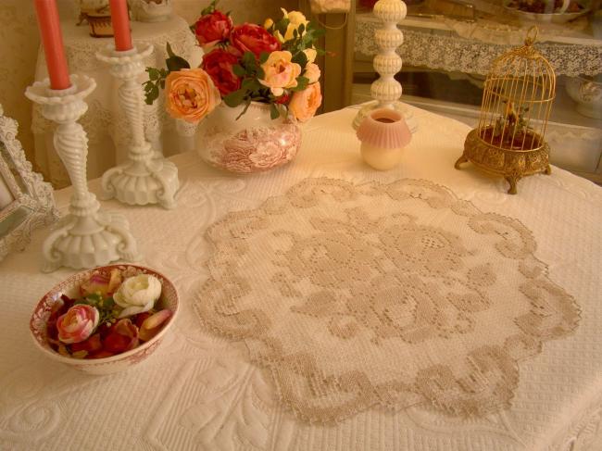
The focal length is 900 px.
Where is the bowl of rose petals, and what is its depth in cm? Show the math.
Pixel: (106, 317)
Opposite edges: (33, 337), (176, 298)
Span in pixels = √((176 - 33)² + (337 - 298)²) = 148 px
True span ≈ 14.9 cm
Distance from the camera = focal length × true span / span in pixels = 900 × 14.9 / 148 = 90.6 cm
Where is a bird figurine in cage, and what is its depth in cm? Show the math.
Pixel: (514, 116)
Opposite edges: (508, 192), (534, 27)
Span in pixels = √((534 - 508)² + (192 - 27)²) = 167 px
True span ≈ 22.4 cm
Distance from the camera = focal length × true span / span in pixels = 900 × 22.4 / 167 = 120.7 cm
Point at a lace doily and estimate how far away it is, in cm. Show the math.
Pixel: (382, 298)
Opposite edges: (209, 276), (576, 320)
Span in pixels = √((576 - 209)² + (320 - 276)²) = 370 px
True span ≈ 40.8 cm
Distance from the camera = focal length × true span / span in pixels = 900 × 40.8 / 370 = 99.2 cm
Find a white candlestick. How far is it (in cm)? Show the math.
Pixel: (84, 208)
Opposite edges: (47, 79), (94, 266)
Span in pixels = √((94 - 47)² + (266 - 79)²) = 193 px
True span ≈ 21.8 cm
Distance from the camera = focal length × true span / span in pixels = 900 × 21.8 / 193 = 101.7 cm
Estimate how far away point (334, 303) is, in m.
0.990
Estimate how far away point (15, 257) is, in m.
1.046
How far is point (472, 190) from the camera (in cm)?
118.7
